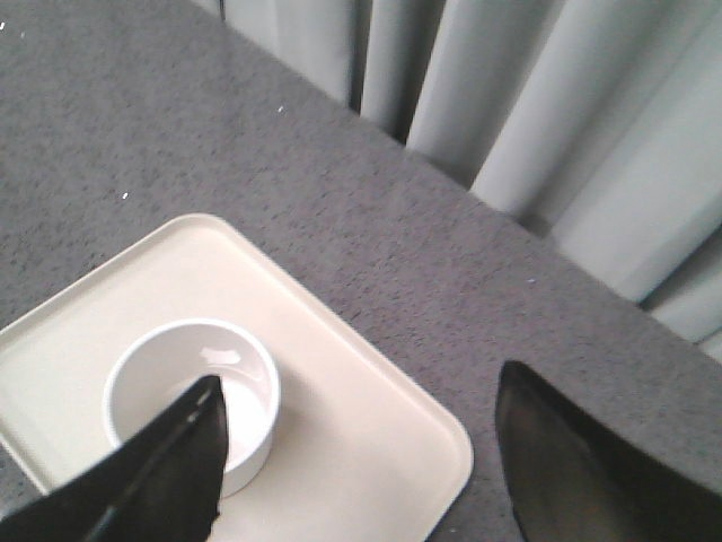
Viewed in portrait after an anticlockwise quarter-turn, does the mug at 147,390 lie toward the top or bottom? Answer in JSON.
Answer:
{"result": "bottom"}
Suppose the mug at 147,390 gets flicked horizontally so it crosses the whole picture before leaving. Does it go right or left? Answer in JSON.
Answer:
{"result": "right"}
